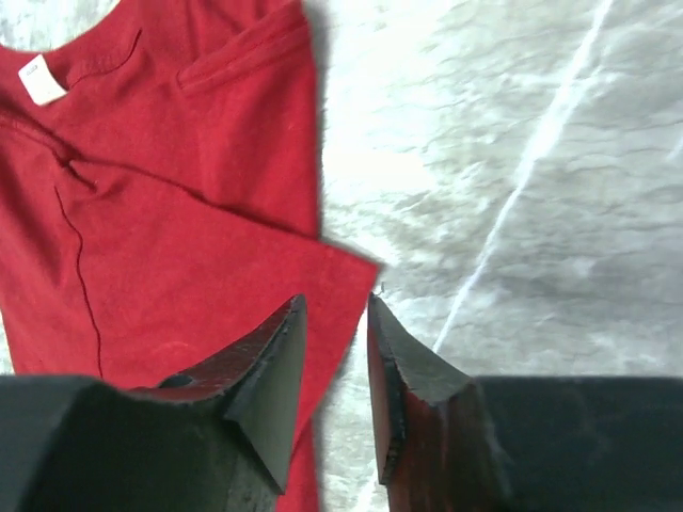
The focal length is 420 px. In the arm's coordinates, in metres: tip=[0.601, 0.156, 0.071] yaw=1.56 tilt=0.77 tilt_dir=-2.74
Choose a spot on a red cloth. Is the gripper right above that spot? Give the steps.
Red cloth: pixel (160, 228)
Going straight down, the gripper lands at: (376, 277)
Offset right in the image ~ -0.118 m
Offset up in the image ~ 0.018 m
Image right, in the arm's axes = (cos(yaw), sin(yaw)) = (cos(1.56), sin(1.56)) = (0.011, 1.000)
Image up, in the arm's axes = (-sin(yaw), cos(yaw)) = (-1.000, 0.011)
Move = offset right * image right + offset up * image up = -0.118 * (0.011, 1.000) + 0.018 * (-1.000, 0.011) = (-0.019, -0.118) m
Target = tip + move = (0.601, 0.156) + (-0.019, -0.118) = (0.582, 0.038) m
Length of the move = sqrt((-0.019)**2 + (-0.118)**2) = 0.120 m
Lined up (within 0.02 m)? 0.120 >= 0.02, so no
